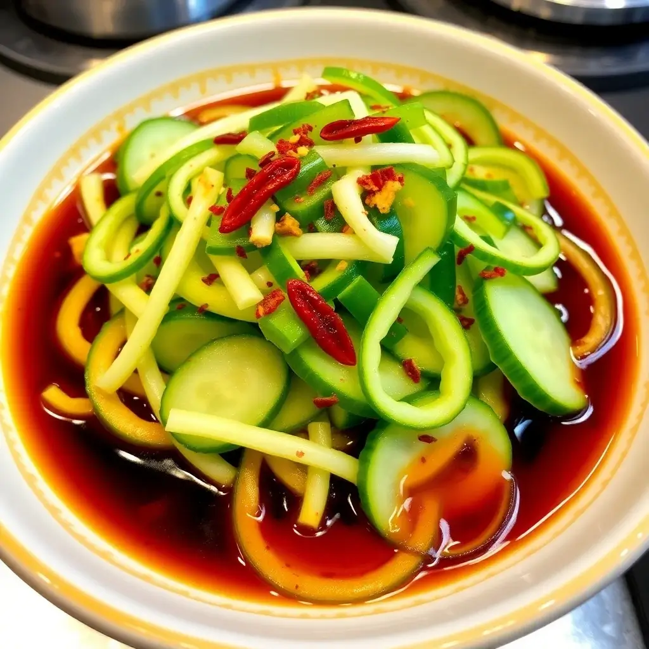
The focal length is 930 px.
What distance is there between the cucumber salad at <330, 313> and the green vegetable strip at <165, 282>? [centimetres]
Approx. 4.8 cm
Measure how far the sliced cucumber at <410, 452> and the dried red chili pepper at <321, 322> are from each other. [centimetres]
Approx. 4.2 cm
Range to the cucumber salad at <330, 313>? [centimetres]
Approx. 24.4 cm
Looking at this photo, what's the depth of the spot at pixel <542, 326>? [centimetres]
Approx. 27.1 cm
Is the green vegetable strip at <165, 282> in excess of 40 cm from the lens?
No
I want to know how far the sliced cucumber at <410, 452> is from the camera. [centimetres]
Approx. 24.8 cm
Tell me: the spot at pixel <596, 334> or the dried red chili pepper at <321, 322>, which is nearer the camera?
The dried red chili pepper at <321, 322>
